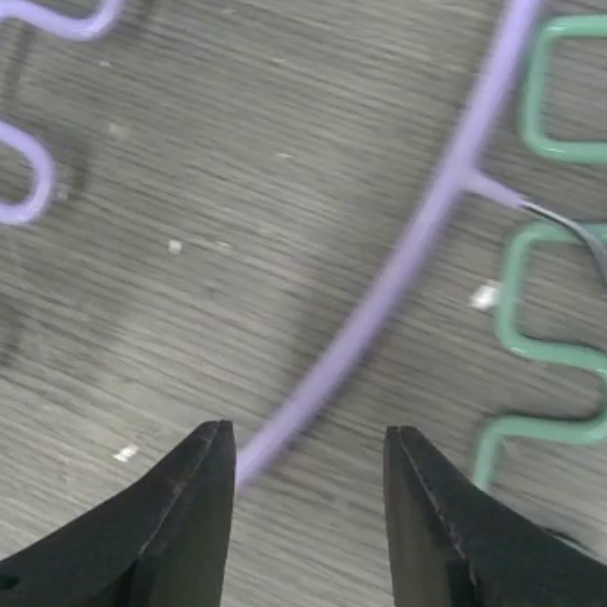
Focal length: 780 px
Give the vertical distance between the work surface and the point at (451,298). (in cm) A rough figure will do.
The point at (451,298) is 0 cm above the work surface.
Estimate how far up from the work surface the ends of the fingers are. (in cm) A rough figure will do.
The tool tip's height over the work surface is 5 cm.
